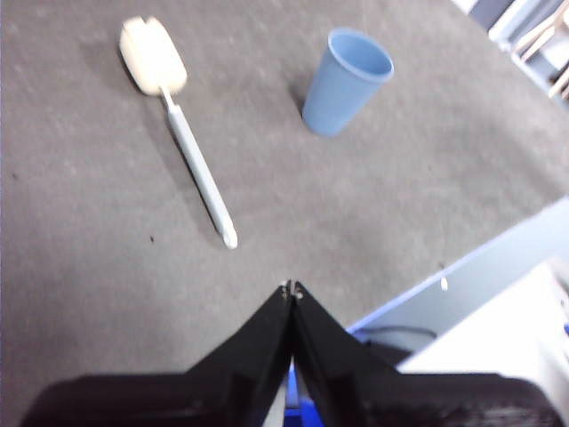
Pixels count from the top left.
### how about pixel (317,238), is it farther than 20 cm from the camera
Yes

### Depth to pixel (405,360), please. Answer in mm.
390 mm

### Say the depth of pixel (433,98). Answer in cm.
68.2 cm

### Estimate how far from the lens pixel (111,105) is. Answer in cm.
42.2 cm

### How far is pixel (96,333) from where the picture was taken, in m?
0.299 m

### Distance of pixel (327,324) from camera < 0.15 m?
Yes

